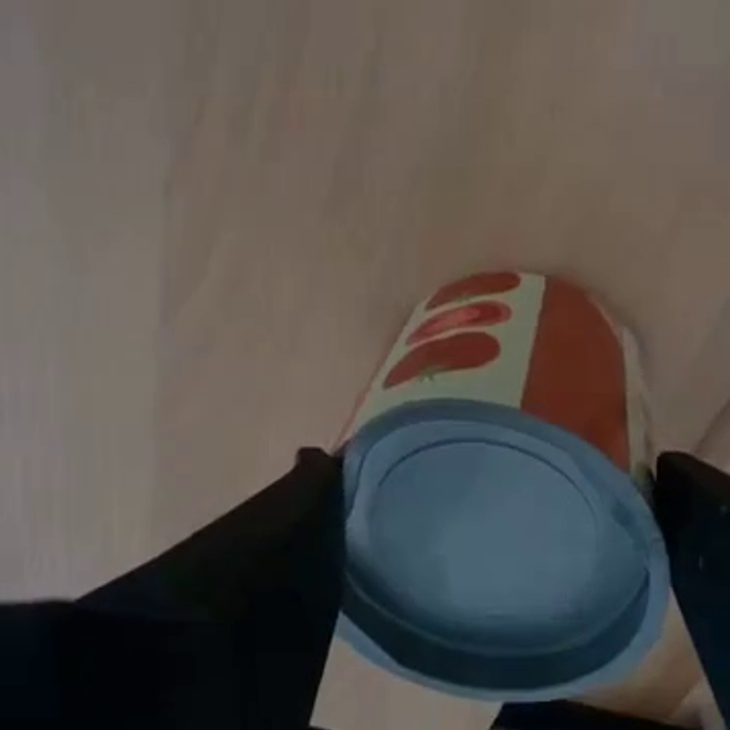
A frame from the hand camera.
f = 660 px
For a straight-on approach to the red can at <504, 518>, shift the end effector 0.2 centimetres left and 0.5 centimetres down.
